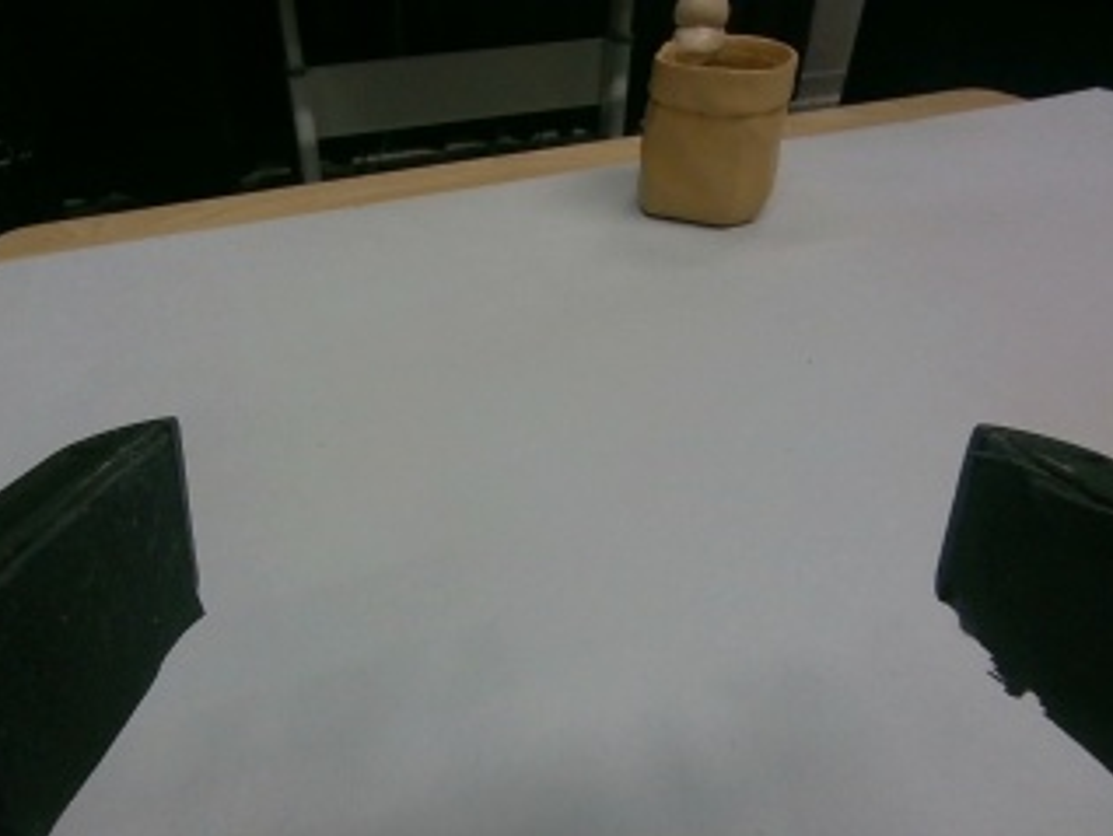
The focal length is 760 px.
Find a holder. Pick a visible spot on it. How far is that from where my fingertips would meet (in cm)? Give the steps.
Where the fingertips would meet: pixel (558, 471), depth ≈ 11.4 cm
Holder: pixel (712, 131), depth ≈ 36.3 cm
Ahead = object depth − fingertip depth = 36.3 − 11.4 = 24.9 cm
Right of the fingertips ≈ 9.5 cm
Down from the fingertips ≈ -14.7 cm
Distance = √(ahead² + right² + down²) = √(24.9² + 9.5² + (-14.7)²) = 30.4 cm
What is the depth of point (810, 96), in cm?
254.3
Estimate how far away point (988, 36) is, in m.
1.118
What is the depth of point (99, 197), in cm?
175.0
